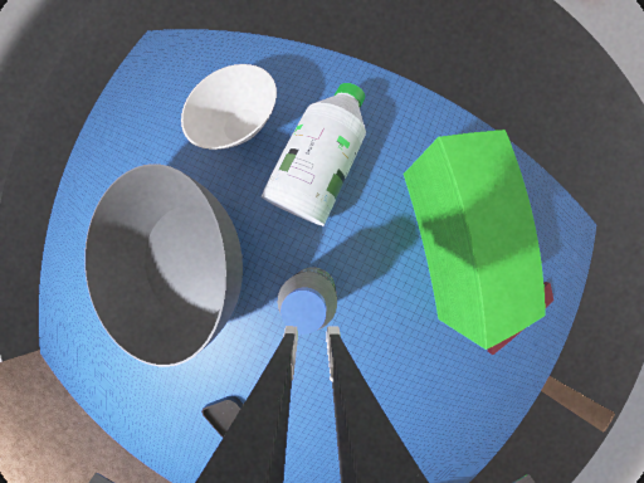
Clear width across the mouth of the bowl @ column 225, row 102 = 101mm
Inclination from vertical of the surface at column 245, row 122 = 90 degrees
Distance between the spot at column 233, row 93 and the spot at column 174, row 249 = 195mm
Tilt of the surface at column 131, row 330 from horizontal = 83 degrees
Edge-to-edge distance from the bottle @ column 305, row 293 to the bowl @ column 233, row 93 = 129mm
